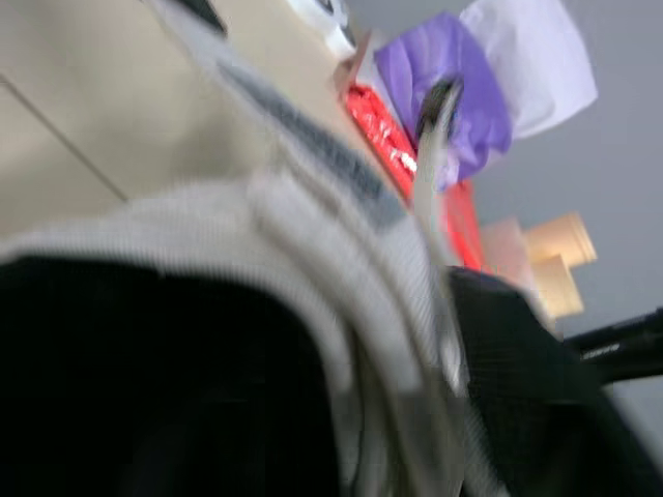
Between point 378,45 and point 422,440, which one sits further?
point 378,45

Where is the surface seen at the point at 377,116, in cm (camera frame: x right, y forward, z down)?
(3.1, 28.3, -9.3)

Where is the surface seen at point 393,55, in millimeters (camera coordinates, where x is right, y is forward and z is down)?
(44, 296, -143)

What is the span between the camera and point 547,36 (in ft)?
1.012

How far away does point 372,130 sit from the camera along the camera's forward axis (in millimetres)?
285

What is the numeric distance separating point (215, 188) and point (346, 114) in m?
0.232

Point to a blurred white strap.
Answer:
(342,269)

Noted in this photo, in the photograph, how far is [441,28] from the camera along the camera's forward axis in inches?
11.48

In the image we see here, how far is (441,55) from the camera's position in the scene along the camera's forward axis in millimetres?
294

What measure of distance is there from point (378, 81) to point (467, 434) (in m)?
0.287

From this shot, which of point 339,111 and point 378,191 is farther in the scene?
point 339,111

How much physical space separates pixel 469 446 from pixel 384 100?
27.7 cm

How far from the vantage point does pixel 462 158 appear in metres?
0.317

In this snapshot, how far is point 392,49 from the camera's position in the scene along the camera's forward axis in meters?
0.296

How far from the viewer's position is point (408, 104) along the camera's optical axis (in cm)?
30.6

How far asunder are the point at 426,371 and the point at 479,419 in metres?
0.011

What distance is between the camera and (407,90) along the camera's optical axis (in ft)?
0.992

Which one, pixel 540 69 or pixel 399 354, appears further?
pixel 540 69
